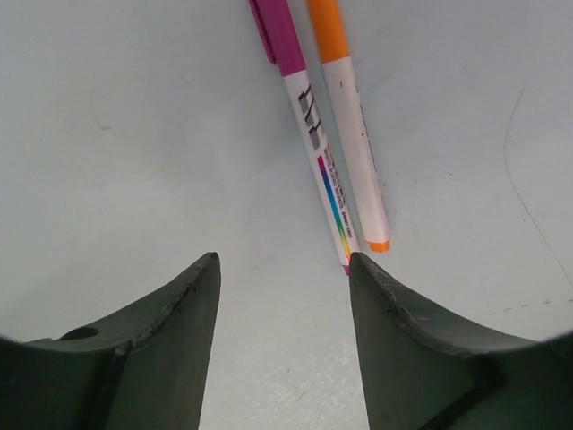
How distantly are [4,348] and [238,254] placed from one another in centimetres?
14.6

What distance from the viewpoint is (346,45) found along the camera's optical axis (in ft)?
0.531

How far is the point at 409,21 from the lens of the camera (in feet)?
0.562

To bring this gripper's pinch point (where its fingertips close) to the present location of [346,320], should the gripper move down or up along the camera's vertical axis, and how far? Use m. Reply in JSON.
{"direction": "down", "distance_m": 0.039}

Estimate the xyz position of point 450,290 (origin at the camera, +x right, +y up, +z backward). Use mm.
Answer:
(93, -43, -216)

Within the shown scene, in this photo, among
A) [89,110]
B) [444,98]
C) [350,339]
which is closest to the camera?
[89,110]

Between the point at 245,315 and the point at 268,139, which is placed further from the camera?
the point at 245,315

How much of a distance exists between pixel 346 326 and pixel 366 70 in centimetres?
13.2

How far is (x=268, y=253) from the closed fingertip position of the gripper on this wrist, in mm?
41

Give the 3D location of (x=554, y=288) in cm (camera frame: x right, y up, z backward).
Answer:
(16.3, -4.4, -22.9)

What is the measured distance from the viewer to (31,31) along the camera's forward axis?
0.485 feet

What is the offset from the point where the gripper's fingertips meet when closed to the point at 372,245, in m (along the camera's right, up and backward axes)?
(0.043, 0.003, -0.041)

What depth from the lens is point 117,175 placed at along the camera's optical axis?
0.168 meters

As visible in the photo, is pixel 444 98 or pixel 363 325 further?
pixel 444 98

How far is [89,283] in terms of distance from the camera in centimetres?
17.9

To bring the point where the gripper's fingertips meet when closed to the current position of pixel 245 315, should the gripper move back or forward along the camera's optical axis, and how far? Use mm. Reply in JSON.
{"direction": "forward", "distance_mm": 48}

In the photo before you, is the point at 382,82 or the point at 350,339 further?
the point at 350,339

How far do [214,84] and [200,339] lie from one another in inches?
4.15

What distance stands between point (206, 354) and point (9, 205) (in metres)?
0.111

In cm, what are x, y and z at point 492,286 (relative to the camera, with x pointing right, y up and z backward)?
(12.0, -4.1, -22.0)

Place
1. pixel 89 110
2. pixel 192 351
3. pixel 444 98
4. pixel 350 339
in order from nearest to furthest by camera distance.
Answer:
1. pixel 192 351
2. pixel 89 110
3. pixel 444 98
4. pixel 350 339

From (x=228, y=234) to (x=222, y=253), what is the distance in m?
0.010

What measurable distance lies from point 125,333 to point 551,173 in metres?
0.224

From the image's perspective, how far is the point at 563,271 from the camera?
227mm

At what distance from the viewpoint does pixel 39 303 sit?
0.177 m

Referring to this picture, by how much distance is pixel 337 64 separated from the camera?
0.161 metres

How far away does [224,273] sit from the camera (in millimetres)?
189
